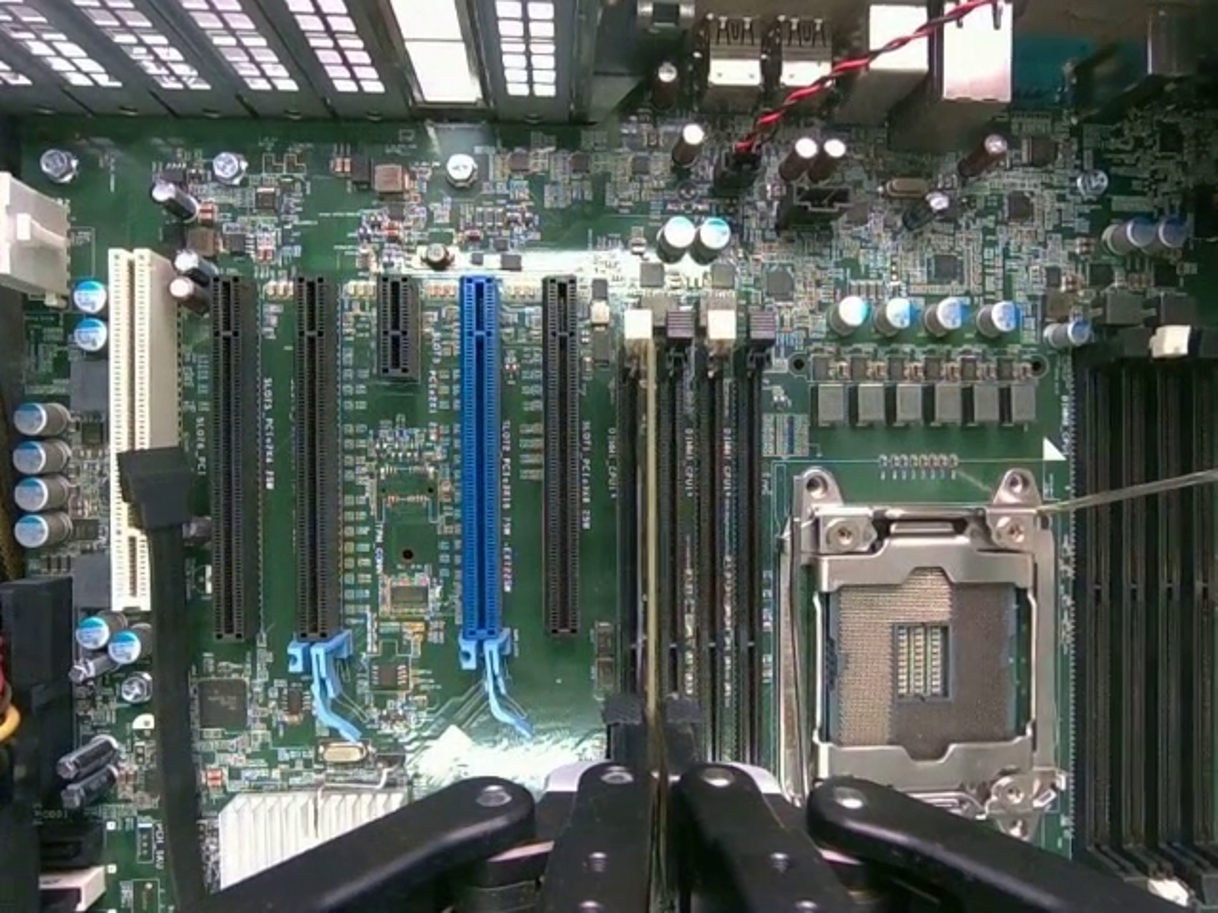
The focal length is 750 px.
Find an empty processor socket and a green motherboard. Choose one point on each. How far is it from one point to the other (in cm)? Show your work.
Empty processor socket: pixel (922, 657), depth ≈ 19.8 cm
Green motherboard: pixel (419, 476), depth ≈ 19.2 cm
Offset across the image ≈ 14.0 cm
Depth offset = 19.8 - 19.2 = 0.6 cm
Straight-line distance = √(offset across the image² + depth offset²) = √(14.0² + 0.6²) = 14.0 cm
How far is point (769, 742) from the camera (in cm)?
19.7
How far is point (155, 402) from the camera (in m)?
0.178
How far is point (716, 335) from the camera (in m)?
0.178
